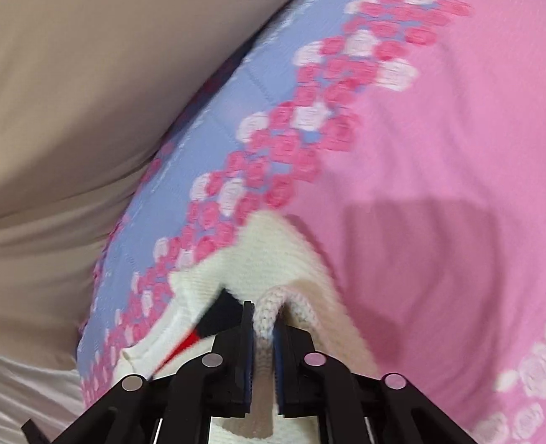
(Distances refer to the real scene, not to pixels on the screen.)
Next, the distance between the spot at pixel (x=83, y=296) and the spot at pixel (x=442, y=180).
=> 786 mm
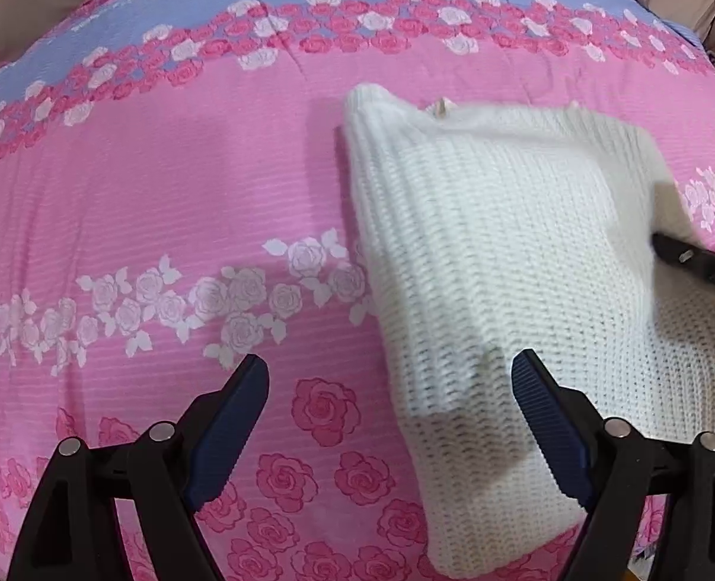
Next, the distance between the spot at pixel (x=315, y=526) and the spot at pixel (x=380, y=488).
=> 43 mm
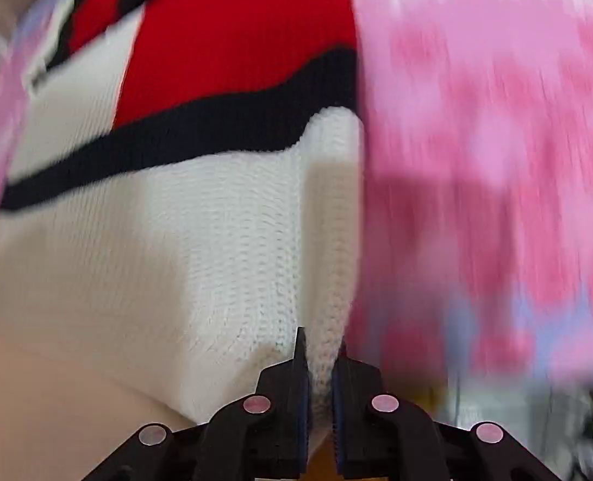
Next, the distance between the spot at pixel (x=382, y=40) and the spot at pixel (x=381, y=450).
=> 233 mm
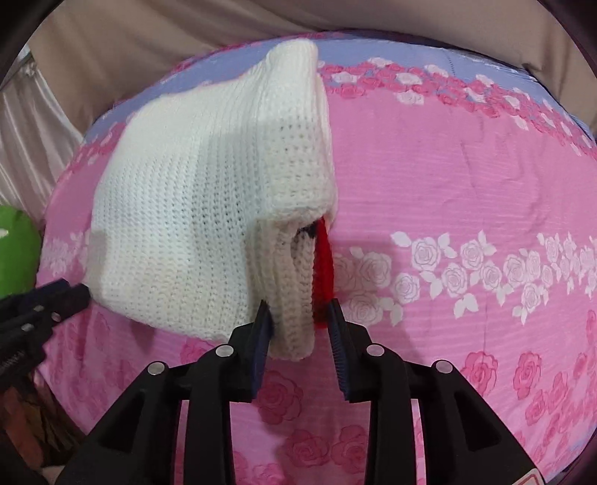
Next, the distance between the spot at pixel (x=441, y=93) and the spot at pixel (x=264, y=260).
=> 288 mm
